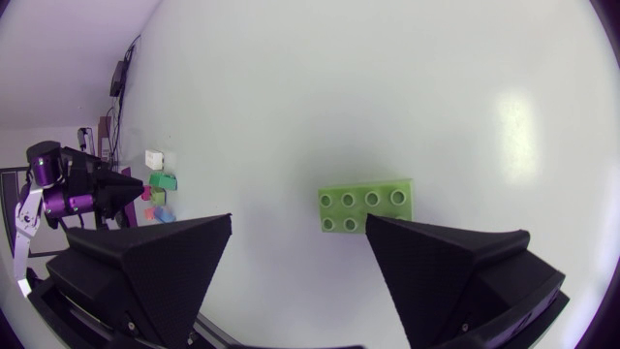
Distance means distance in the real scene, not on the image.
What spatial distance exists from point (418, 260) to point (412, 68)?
0.118m

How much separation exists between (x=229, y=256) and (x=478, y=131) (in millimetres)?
280

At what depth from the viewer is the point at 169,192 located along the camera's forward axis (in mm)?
351

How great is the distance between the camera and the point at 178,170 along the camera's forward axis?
317mm

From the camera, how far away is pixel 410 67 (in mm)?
124

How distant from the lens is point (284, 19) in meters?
0.182

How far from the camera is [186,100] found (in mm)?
295

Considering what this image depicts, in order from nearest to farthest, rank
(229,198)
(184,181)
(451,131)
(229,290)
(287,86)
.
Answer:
(451,131) < (287,86) < (229,198) < (229,290) < (184,181)

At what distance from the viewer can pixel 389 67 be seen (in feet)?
0.436

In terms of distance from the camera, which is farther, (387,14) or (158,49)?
(158,49)

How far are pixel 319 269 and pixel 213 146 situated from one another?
0.593 ft

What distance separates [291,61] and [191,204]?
0.803ft

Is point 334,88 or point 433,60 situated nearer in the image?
point 433,60

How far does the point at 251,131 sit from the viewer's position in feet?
0.689

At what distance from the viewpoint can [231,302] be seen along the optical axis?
26.1cm

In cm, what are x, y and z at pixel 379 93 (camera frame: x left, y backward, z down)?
(-5.3, -13.9, -4.7)

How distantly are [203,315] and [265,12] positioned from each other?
0.509 metres

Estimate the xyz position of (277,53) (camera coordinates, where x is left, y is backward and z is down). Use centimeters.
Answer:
(2.3, -18.8, -10.2)

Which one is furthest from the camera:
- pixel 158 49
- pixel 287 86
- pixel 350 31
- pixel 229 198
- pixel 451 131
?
pixel 158 49

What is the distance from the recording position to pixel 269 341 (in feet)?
0.727

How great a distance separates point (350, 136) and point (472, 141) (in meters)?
0.085

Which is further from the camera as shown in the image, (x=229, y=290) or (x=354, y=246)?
(x=229, y=290)

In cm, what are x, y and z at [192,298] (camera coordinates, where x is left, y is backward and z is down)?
(4.5, -6.9, 5.5)
